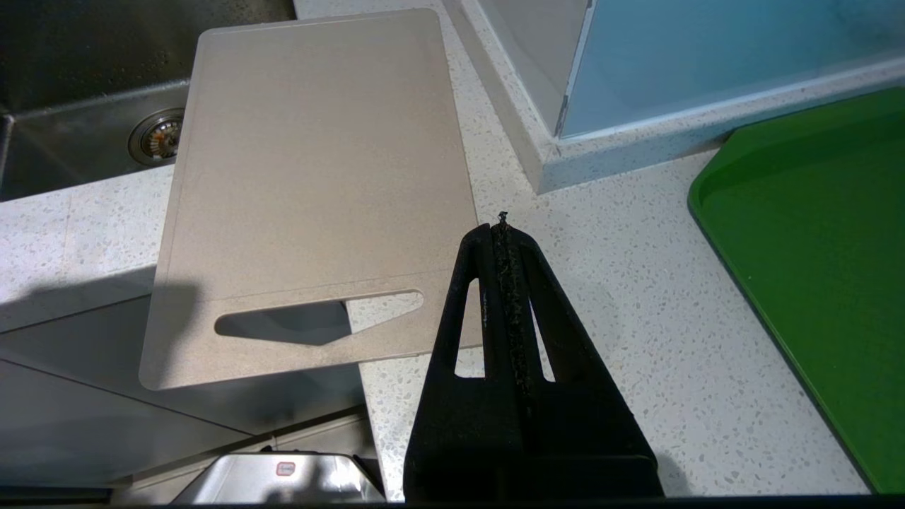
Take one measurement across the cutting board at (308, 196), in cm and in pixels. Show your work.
True span ≈ 25.5 cm
Endpoints: (167, 211), (468, 180)
Span in the image = √((468 − 167)² + (211 − 180)²) = 303 px
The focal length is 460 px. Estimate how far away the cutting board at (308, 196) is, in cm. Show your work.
Distance = focal length × true span / span in the image = 460 × 25.5 / 303 = 38.7 cm
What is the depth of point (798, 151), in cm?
39.5
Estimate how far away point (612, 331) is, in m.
0.333
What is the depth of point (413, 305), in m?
0.339
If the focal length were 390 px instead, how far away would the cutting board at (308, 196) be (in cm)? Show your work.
Distance = focal length × true span / span in the image = 390 × 25.5 / 303 = 32.8 cm
